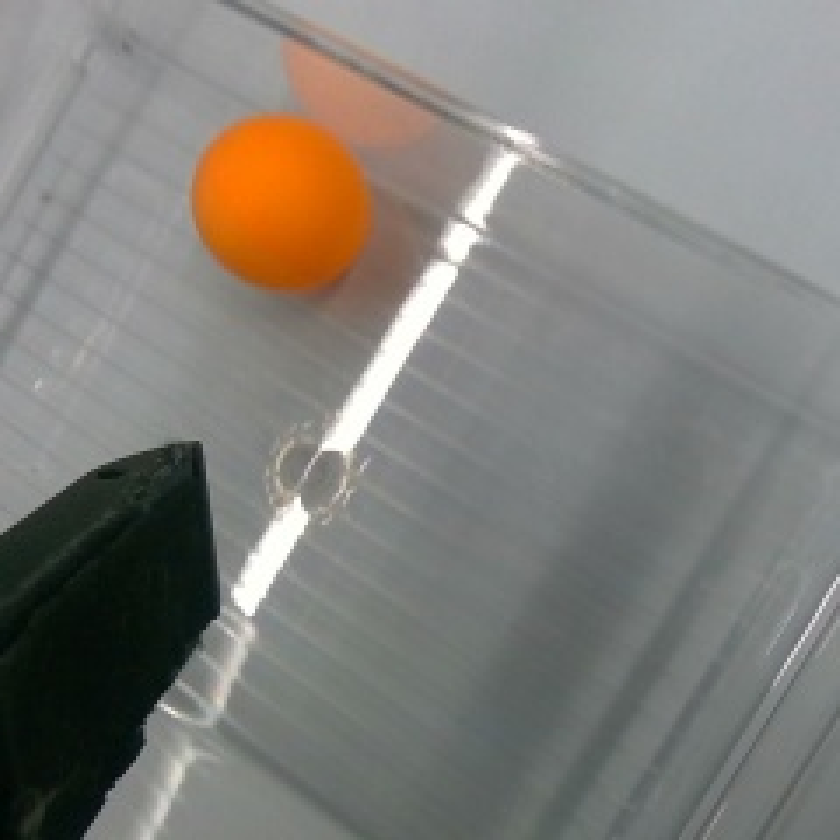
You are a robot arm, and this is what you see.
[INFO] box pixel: [687, 579]
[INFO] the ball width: 4.1 cm
